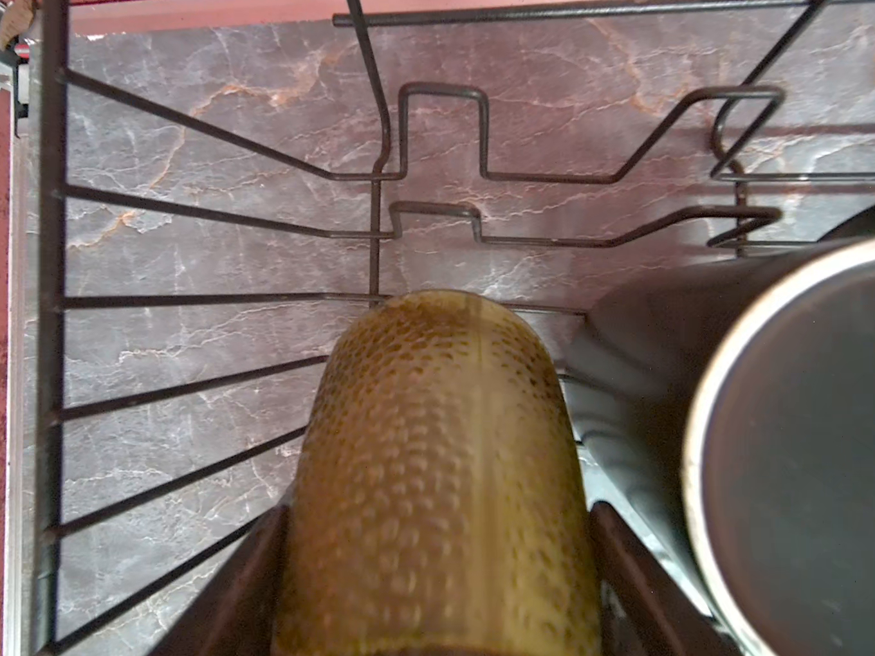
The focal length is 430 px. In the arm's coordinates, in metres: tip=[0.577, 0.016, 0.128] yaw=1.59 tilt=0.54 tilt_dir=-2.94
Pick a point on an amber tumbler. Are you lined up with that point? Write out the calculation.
Amber tumbler: pixel (438, 570)
Where the gripper would land: (436, 527)
Gap right in the picture ≈ 0.003 m
Gap up in the picture ≈ 0.009 m, after correcting for the viewing angle (in raw pixels, the point is below the landing spot)
Picture right, in the arm's axes = (cos(yaw), sin(yaw)) = (cos(1.59), sin(1.59)) = (-0.019, 1.000)
Picture up, in the arm's axes = (-sin(yaw), cos(yaw)) = (-1.000, -0.019)
Move = gap right * picture right + gap up * picture up = 0.003 * (-0.019, 1.000) + 0.009 * (-1.000, -0.019) = (-0.009, 0.003) m
Goal = tip + move = (0.577, 0.016) + (-0.009, 0.003) = (0.568, 0.019) m
Length of the move = sqrt((-0.009)^2 + 0.003^2) = 0.009 m
Lined up (within 0.02 m)? 0.009 < 0.02, so yes
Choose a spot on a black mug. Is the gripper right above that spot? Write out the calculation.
Black mug: pixel (816, 399)
Where the gripper would land: (436, 527)
Gap right in the picture ≈ 0.069 m
Gap up in the picture ≈ 0.030 m
Picture right, in the arm's axes = (cos(yaw), sin(yaw)) = (cos(1.59), sin(1.59)) = (-0.019, 1.000)
Picture up, in the arm's axes = (-sin(yaw), cos(yaw)) = (-1.000, -0.019)
Move = gap right * picture right + gap up * picture up = 0.069 * (-0.019, 1.000) + 0.030 * (-1.000, -0.019) = (-0.031, 0.068) m
Goal = tip + move = (0.577, 0.016) + (-0.031, 0.068) = (0.546, 0.084) m
Length of the move = sqrt((-0.031)^2 + 0.068^2) = 0.075 m
Lined up (within 0.02 m)? 0.075 >= 0.02, so no
